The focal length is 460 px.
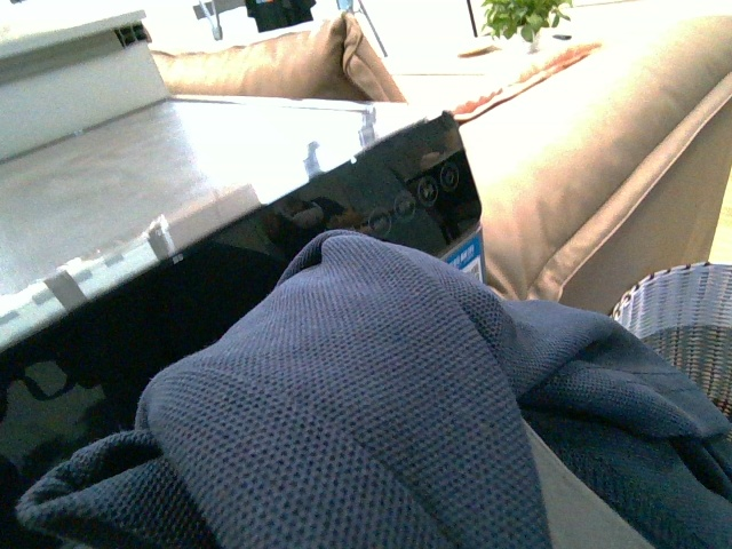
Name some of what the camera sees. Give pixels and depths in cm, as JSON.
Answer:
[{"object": "beige sofa", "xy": [595, 170], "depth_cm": 54.0}, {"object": "clothes", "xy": [366, 389], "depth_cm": 5.9}, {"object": "grey woven basket", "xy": [687, 313], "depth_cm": 71.6}]

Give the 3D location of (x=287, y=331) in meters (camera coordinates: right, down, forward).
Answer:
(-0.012, 0.008, 0.069)

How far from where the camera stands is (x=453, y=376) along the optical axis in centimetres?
6.3

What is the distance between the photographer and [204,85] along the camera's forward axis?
2.647ft

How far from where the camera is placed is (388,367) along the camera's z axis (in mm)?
62

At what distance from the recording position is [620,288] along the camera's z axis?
59.3cm

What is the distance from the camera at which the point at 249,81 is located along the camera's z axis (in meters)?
0.734

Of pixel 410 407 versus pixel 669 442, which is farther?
pixel 669 442

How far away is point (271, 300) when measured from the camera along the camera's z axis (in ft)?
0.272

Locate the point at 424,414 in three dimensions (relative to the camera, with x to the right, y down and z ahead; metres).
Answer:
(0.008, 0.017, 0.060)

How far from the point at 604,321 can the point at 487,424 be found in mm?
64

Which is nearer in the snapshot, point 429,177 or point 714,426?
point 714,426

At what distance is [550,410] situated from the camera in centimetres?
9.5

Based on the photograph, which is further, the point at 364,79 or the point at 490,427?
the point at 364,79

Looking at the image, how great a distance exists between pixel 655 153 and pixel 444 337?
706 millimetres

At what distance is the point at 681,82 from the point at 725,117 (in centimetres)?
13.7

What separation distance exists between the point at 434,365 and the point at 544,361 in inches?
1.58

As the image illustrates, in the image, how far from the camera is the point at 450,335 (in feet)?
0.218
